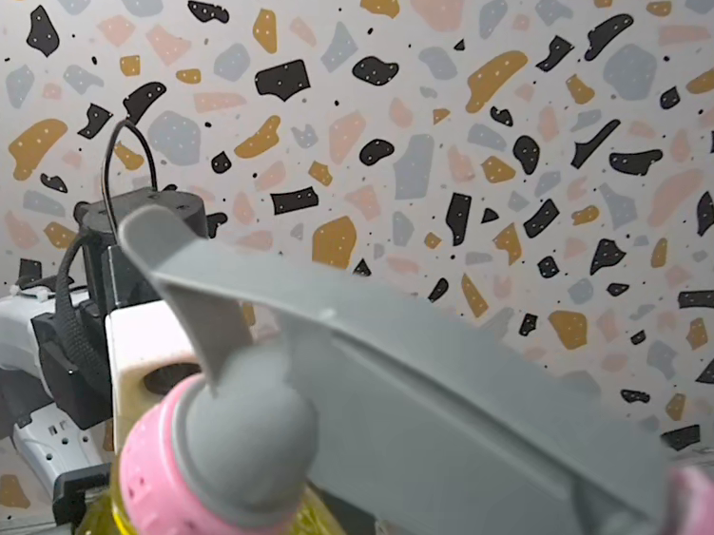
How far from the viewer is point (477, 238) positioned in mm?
808

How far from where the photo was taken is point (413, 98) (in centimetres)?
73.4

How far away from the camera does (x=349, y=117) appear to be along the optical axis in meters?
0.72

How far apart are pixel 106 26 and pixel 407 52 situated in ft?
1.04

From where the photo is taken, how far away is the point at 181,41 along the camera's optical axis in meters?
0.64

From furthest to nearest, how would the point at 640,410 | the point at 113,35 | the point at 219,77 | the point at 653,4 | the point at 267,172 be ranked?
the point at 640,410, the point at 653,4, the point at 267,172, the point at 219,77, the point at 113,35

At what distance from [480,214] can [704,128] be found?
256 mm

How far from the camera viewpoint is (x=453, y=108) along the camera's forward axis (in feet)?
2.46

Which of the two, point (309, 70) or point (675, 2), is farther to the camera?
point (675, 2)

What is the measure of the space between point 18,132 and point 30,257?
0.13 metres

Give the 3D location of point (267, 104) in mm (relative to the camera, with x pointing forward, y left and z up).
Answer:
(688, 101, 164)

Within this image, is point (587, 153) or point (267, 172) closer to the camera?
point (267, 172)

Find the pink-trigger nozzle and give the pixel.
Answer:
(426, 413)

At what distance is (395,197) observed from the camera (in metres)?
0.76

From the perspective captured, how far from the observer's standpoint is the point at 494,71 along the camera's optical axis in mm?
750

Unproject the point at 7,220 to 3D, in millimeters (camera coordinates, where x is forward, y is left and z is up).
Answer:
(630, 379, 48)

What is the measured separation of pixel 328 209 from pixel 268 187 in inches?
2.93

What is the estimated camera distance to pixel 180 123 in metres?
0.66
